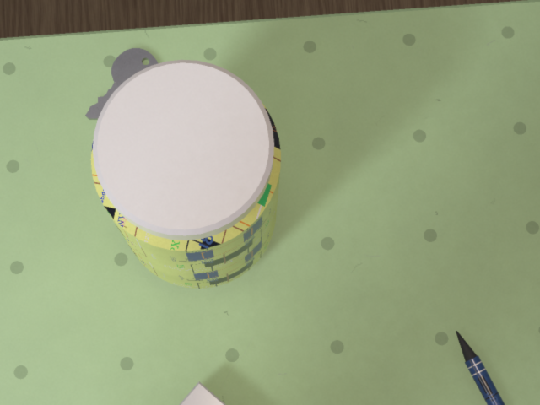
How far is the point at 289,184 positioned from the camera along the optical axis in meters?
0.61

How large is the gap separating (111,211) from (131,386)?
0.463ft

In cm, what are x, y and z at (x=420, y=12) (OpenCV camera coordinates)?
(8.0, -10.1, 63.4)

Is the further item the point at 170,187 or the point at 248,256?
the point at 248,256

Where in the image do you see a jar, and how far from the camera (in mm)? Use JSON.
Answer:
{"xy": [189, 171], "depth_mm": 467}

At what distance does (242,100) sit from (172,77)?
1.17 inches

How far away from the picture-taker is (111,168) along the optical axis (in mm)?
467

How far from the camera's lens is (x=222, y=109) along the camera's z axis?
47.2 cm

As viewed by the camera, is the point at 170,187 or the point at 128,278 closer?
the point at 170,187

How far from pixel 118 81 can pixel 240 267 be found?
0.13m

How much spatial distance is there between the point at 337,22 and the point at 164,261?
0.18 meters

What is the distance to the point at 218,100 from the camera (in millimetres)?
473

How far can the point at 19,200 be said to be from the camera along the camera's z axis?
611 millimetres

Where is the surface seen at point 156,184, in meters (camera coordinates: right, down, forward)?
(-0.044, -0.007, 0.466)

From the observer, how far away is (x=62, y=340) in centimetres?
59.7

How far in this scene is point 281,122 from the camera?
621mm

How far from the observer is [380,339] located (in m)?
0.60

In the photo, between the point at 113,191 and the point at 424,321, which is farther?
the point at 424,321
